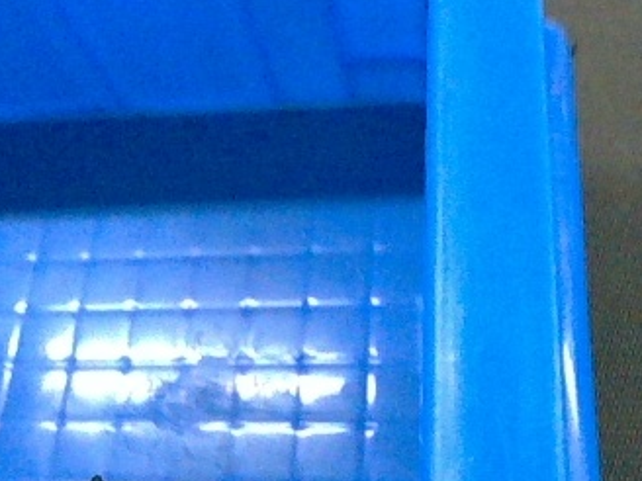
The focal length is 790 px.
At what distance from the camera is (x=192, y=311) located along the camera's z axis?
0.28 meters

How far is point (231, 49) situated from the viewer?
28.6cm

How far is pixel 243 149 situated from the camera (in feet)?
1.01

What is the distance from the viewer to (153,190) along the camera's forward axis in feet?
1.02

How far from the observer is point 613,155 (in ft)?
0.97

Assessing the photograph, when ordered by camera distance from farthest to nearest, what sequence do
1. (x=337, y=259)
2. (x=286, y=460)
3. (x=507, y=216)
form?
(x=337, y=259), (x=286, y=460), (x=507, y=216)

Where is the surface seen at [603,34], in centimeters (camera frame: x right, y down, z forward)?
(11.6, -8.4, 32.9)

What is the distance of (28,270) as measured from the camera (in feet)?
1.00

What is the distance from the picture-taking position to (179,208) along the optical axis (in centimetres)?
30.4

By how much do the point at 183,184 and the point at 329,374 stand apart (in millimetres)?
99

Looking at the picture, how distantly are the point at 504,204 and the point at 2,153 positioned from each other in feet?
0.94

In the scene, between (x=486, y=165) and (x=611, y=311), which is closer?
(x=486, y=165)

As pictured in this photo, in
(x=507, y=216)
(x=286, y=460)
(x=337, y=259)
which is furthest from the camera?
(x=337, y=259)

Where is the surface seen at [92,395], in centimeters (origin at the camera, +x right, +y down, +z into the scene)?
(-8.0, 5.5, 27.2)

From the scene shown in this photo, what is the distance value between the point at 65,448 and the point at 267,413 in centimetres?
7.1

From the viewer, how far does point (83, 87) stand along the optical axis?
312mm

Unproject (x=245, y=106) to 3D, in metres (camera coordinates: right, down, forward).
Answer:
(-0.029, -0.051, 0.312)

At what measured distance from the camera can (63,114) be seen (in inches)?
12.98

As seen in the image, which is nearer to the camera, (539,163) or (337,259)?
(539,163)

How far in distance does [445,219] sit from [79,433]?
8.25 inches

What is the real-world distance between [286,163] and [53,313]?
0.339 feet

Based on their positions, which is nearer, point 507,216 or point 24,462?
point 507,216
